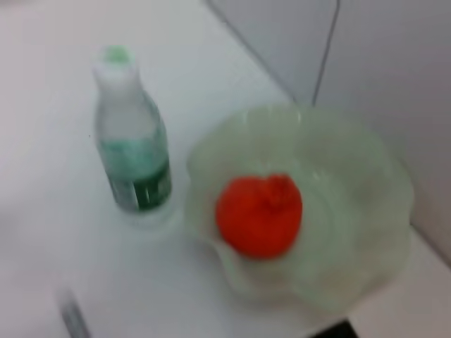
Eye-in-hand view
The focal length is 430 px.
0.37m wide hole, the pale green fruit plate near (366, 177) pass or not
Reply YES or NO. YES
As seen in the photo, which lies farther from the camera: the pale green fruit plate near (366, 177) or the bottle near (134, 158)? I'd go with the pale green fruit plate.
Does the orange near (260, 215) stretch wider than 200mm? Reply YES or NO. NO
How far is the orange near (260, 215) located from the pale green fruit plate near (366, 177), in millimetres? About 131mm apart.
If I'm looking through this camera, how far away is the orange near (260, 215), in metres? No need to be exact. Looks like 0.39m.
